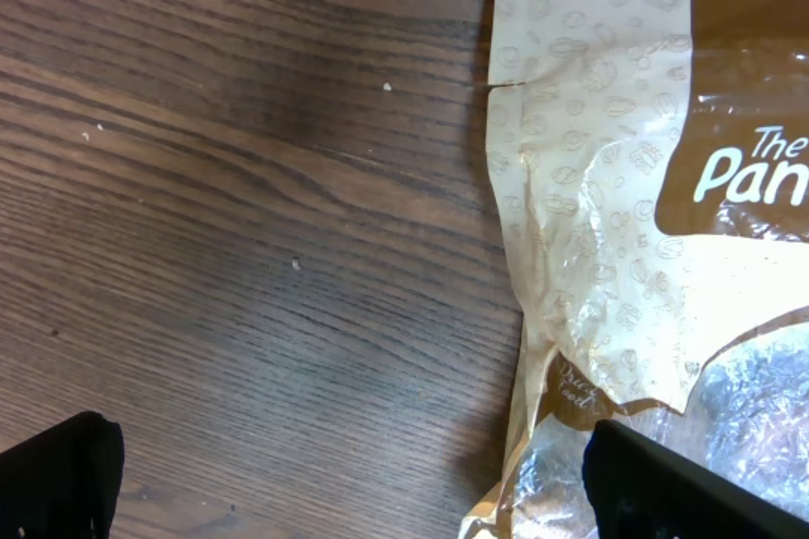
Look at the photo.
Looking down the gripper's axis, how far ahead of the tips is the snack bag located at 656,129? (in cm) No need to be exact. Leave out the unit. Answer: 4
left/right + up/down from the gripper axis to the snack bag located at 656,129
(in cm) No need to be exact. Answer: right 7 / up 5
